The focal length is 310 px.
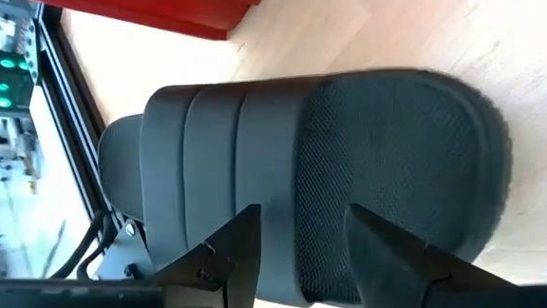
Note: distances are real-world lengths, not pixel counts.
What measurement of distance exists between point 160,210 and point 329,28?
0.123 metres

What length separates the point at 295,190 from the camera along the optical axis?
11.1 cm

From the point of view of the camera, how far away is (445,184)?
0.105 m

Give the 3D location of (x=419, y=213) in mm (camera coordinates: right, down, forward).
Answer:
(51, 21, 108)

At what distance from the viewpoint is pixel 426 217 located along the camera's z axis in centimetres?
10.7

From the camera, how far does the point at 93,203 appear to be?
0.319m

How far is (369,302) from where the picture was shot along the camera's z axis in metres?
0.084

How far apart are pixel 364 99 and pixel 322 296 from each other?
0.253 ft

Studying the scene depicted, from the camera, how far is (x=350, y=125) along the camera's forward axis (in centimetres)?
11.2

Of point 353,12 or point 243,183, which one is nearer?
point 243,183

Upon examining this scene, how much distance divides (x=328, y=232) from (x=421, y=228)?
0.032 meters

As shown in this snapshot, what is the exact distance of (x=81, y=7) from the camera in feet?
0.426

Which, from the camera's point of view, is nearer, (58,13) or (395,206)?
(395,206)

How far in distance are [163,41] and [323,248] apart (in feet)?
0.690

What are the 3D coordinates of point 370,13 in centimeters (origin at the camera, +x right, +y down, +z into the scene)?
(4.6, -6.6, 14.8)

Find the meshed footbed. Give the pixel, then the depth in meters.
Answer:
(396, 141), 0.109 meters

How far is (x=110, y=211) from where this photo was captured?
0.294 meters

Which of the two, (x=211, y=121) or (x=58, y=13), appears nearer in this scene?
(x=211, y=121)

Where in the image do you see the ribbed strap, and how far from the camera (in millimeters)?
(216, 152), 122 millimeters
